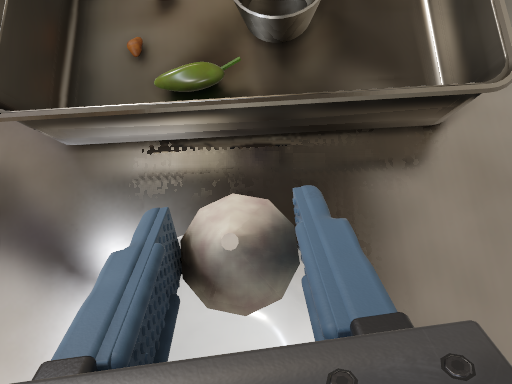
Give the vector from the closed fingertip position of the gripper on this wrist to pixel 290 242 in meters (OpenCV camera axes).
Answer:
(0.022, 0.006, -0.008)

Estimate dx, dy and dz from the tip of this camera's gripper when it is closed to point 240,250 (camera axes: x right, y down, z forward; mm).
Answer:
(3, 5, -30)

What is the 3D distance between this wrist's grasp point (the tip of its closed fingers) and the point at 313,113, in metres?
0.133

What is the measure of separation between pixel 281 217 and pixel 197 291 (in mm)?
44

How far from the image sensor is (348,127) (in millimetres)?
284

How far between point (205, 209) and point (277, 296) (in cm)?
4.5

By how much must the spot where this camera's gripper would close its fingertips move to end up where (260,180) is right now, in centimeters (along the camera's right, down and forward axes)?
(1.2, -2.3, 13.6)

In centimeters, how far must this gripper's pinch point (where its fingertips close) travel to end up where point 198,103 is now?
10.7

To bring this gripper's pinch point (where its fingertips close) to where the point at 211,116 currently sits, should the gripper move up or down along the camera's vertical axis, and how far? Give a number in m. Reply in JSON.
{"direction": "up", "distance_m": 0.067}

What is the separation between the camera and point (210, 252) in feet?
0.421

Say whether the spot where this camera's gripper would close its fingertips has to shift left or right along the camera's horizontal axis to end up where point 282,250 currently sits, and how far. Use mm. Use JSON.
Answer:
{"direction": "right", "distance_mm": 18}

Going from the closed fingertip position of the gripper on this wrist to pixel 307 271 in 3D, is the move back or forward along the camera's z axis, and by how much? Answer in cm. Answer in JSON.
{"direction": "back", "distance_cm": 5.2}

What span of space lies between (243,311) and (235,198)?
4.5cm

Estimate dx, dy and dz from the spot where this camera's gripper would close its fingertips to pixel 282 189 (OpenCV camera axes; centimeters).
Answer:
(2.9, -1.6, 13.3)

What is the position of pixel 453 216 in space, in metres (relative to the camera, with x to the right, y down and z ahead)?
(0.147, 0.018, 0.271)

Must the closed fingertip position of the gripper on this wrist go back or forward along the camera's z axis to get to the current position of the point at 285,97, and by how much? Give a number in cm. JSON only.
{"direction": "forward", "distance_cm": 7.4}

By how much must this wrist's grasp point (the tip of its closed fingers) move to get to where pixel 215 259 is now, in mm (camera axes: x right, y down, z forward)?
(-6, 9, -25)

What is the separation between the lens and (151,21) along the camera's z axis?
13.17 inches

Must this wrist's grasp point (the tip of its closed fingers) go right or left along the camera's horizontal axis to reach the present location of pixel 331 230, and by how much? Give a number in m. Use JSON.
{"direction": "right", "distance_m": 0.031}

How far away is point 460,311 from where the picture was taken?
0.253 meters
